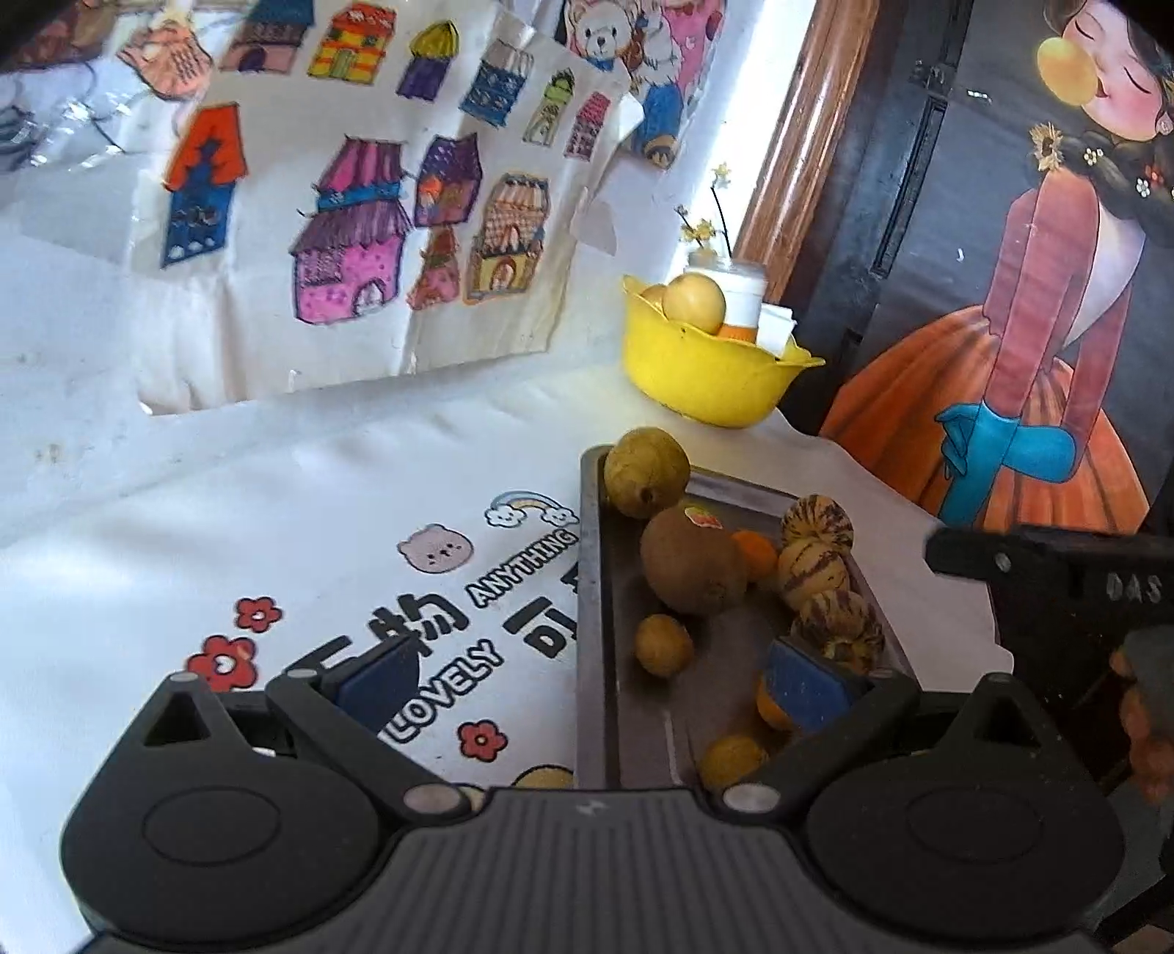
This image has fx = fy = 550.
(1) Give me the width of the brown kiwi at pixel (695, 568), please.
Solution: 47 millimetres
